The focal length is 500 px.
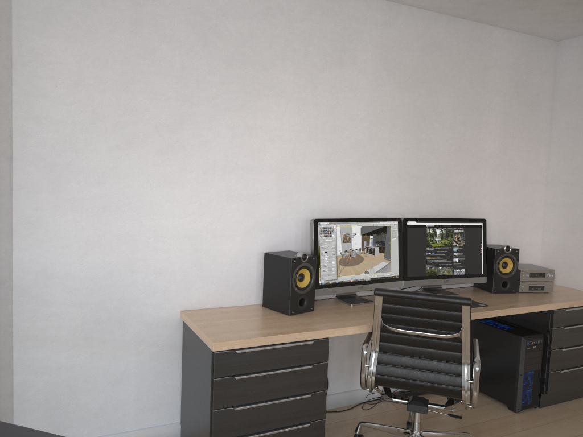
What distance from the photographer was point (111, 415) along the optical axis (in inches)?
108

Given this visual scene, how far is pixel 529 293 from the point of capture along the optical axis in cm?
370

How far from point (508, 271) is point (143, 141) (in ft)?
8.74

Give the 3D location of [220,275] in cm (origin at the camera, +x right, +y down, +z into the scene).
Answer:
(-42, 33, 294)

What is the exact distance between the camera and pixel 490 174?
3850 mm

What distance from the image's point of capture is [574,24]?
3.62 metres

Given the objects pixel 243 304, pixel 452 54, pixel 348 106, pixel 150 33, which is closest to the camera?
pixel 150 33

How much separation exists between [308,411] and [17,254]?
165cm

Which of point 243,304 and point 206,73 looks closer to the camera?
point 206,73

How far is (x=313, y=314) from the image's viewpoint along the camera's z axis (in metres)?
2.88

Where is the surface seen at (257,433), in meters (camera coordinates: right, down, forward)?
(-0.17, 1.05, 2.47)

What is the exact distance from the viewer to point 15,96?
2.40m

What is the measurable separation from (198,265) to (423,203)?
1.67 metres

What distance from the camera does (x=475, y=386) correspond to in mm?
2472

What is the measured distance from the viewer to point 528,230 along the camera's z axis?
4097mm

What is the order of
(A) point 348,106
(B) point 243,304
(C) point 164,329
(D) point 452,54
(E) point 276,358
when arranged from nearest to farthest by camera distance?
(E) point 276,358 → (C) point 164,329 → (B) point 243,304 → (A) point 348,106 → (D) point 452,54

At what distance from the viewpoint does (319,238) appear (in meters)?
3.02

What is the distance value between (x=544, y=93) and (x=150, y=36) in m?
3.10

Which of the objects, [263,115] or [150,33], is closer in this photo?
[150,33]

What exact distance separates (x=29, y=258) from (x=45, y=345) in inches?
17.9

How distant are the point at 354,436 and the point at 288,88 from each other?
6.83 ft

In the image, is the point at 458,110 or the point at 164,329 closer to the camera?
the point at 164,329

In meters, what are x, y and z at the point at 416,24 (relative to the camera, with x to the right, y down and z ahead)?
(0.85, -1.31, 3.41)
